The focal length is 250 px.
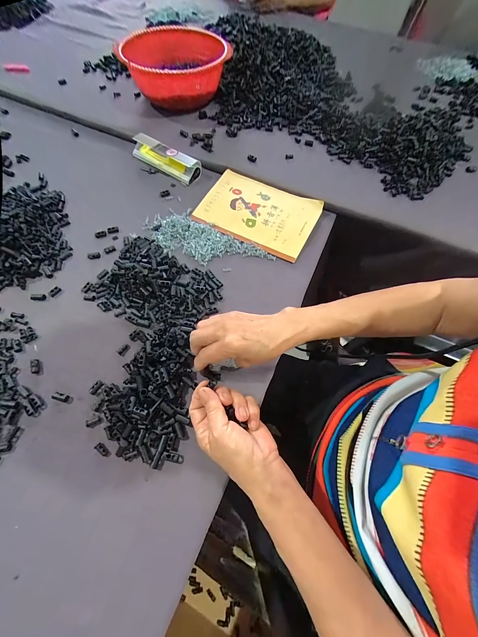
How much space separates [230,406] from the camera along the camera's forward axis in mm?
278

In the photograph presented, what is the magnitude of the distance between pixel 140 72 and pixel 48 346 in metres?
0.56

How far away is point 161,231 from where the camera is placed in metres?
0.44

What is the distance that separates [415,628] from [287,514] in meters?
0.12

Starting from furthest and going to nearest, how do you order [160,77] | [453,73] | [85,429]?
[453,73] > [160,77] > [85,429]

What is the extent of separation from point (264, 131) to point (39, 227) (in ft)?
1.65

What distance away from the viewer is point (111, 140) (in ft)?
1.83

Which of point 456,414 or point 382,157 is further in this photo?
point 382,157

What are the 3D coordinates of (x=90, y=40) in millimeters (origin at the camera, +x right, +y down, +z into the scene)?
(-454, -849, 749)

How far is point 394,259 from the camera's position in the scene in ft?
1.66

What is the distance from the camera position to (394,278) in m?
0.55

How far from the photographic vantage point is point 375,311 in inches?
12.10

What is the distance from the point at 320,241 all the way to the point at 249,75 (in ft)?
1.63

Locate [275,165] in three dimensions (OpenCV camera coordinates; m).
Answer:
(0.076, -0.320, 0.515)

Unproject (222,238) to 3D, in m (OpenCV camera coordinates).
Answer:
(-0.030, -0.140, 0.430)

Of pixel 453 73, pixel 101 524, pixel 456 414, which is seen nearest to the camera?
pixel 456 414

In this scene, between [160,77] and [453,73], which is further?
[453,73]

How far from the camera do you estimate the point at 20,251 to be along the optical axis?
39.8 centimetres

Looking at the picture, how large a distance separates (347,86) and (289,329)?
31.05 inches

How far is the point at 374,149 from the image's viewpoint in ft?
1.69

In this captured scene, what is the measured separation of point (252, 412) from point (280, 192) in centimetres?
40.8

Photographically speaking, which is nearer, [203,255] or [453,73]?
[203,255]

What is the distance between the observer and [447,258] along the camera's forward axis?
17.68 inches
